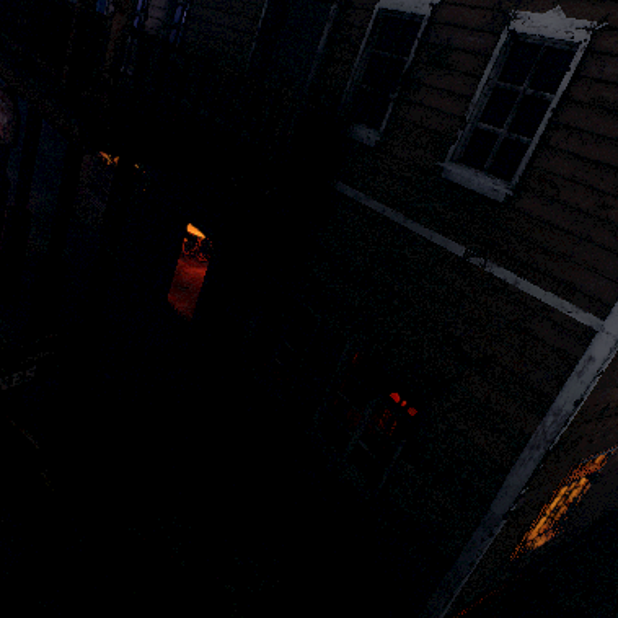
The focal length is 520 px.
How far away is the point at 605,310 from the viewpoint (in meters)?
4.53

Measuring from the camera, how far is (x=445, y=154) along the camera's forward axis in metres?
5.87

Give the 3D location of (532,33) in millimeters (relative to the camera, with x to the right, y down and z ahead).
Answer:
(2198, -2670, 5179)

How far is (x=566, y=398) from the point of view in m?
4.69

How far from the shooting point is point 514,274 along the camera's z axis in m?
5.17

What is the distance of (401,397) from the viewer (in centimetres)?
617

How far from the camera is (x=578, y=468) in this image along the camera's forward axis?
644cm

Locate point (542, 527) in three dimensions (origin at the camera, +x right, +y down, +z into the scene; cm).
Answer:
(325, 305, 693)

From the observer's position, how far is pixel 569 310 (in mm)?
4743

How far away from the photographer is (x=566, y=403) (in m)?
4.69

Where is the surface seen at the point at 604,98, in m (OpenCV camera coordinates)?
(2.65, -1.86, 4.67)

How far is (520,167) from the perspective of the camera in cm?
517
